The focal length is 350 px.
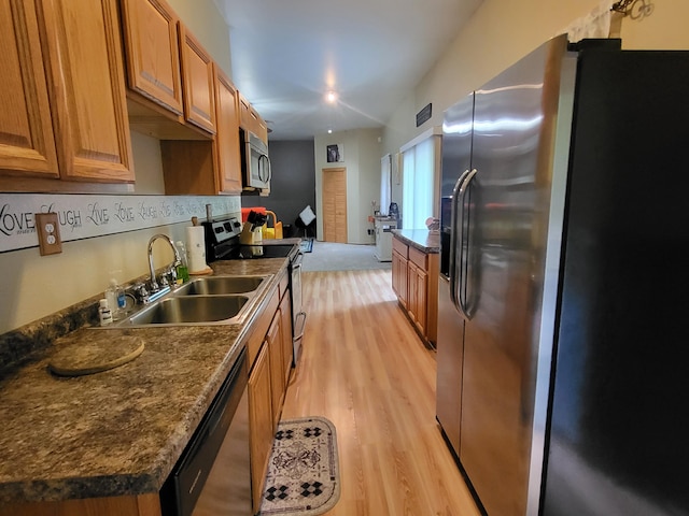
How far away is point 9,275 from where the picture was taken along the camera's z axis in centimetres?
100

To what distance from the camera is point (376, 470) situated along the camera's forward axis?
1781 millimetres

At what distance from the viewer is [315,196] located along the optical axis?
9.98m

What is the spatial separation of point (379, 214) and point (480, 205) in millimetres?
6290

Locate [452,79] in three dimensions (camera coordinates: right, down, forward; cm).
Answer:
(119, -198, 382)

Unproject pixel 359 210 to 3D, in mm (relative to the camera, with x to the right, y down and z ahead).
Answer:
(382, -1260, 9125)

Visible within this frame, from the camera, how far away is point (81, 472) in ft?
1.91

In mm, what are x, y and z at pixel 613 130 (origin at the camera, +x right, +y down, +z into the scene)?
(744, -353, 961)

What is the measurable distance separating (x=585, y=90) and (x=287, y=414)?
2.19m

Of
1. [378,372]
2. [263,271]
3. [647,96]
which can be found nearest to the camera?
[647,96]

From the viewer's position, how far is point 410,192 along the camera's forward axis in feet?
19.2

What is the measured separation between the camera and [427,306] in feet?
9.97

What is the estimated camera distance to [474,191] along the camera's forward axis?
1.44m

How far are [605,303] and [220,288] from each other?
1790 mm

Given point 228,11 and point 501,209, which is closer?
point 501,209

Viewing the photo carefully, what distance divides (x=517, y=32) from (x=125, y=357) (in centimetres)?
301

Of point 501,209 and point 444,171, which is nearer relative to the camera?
point 501,209

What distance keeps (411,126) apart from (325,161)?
13.5 ft

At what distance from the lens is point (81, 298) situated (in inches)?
50.4

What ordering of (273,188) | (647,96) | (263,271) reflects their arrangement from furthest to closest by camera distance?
(273,188) → (263,271) → (647,96)

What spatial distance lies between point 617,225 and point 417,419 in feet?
5.42

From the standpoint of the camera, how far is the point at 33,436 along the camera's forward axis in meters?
0.67
